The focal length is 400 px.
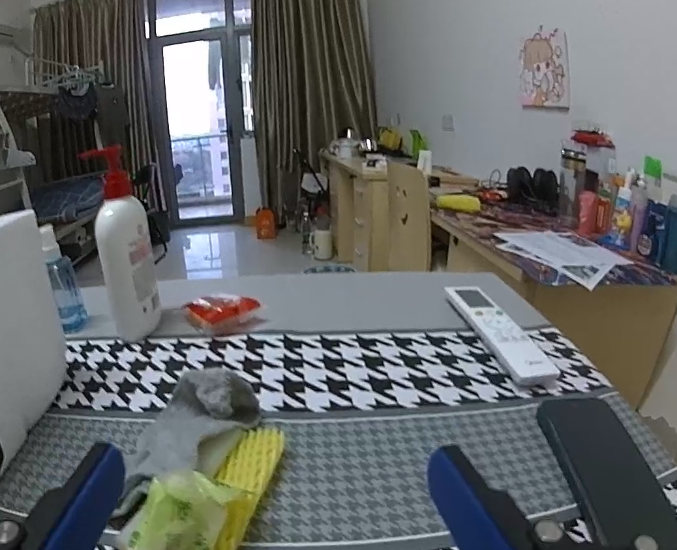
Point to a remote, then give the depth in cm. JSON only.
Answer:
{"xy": [499, 340], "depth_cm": 35.7}

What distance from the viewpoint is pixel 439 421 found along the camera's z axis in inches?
10.92

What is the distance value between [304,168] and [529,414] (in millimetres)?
3214

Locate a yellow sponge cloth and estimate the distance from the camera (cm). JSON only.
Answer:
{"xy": [250, 479], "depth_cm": 19.8}

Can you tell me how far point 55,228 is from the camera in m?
2.418

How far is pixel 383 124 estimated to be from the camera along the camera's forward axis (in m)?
3.434

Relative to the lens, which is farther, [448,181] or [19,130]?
[19,130]

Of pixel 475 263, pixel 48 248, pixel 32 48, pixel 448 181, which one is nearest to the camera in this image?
pixel 48 248

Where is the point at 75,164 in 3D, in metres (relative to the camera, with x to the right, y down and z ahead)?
(-2.537, -1.214, 3.264)

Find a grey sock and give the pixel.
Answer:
(203, 413)

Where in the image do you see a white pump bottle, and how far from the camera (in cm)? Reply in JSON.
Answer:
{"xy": [125, 257], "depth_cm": 34.0}

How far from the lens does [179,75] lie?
3.395 metres

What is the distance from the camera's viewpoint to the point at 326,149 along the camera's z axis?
345.3 centimetres

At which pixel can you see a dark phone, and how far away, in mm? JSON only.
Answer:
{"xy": [607, 473], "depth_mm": 203}

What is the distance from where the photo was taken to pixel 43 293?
25.8 cm

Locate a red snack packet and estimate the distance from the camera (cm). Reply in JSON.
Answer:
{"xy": [222, 312], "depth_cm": 38.4}

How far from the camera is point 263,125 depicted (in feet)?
11.491

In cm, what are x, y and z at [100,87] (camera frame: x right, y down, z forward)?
(-193.9, -173.1, 274.9)

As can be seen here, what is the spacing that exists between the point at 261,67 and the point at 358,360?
12.008ft

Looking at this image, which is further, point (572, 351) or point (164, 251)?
point (164, 251)

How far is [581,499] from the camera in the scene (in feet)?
0.629

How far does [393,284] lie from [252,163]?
11.627 feet

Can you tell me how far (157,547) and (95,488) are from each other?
0.239 ft
